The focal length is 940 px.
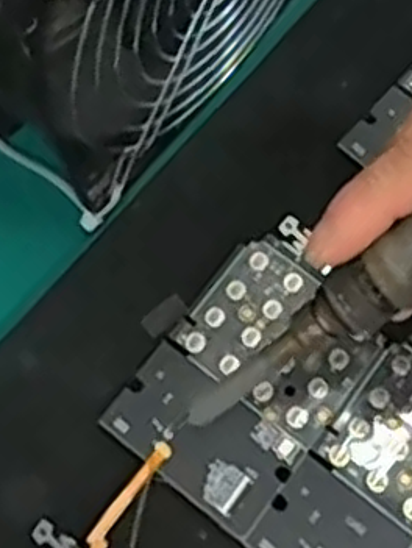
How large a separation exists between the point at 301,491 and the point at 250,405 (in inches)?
1.15

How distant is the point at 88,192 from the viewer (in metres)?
0.312

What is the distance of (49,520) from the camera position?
0.959 feet

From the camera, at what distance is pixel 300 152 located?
328mm

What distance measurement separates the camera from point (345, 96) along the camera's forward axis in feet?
1.094

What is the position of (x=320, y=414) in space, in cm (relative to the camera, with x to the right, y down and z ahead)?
(3.5, 4.3, 29.6)

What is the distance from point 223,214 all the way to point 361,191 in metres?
0.095

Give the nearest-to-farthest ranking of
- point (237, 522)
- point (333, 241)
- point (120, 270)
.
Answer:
point (333, 241) < point (237, 522) < point (120, 270)

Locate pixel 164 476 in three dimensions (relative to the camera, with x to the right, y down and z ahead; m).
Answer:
(-0.012, 0.060, 0.293)

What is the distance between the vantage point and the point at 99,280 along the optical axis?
1.049 feet

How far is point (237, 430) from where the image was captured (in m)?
0.296

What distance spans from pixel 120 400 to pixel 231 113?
0.355 ft

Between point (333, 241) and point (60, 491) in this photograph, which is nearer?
point (333, 241)

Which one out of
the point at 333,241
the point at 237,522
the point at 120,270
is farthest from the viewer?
the point at 120,270

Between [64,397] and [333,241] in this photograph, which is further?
[64,397]

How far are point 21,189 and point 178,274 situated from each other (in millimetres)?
65

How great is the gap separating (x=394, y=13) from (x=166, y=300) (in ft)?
0.446

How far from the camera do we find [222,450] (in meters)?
0.295

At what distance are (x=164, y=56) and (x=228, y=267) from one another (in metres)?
0.073

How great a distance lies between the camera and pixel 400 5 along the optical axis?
1.109 ft

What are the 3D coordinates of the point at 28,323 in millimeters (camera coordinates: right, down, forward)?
(-58, 16, 316)

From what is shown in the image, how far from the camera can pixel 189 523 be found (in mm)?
291

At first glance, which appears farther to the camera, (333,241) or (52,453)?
(52,453)
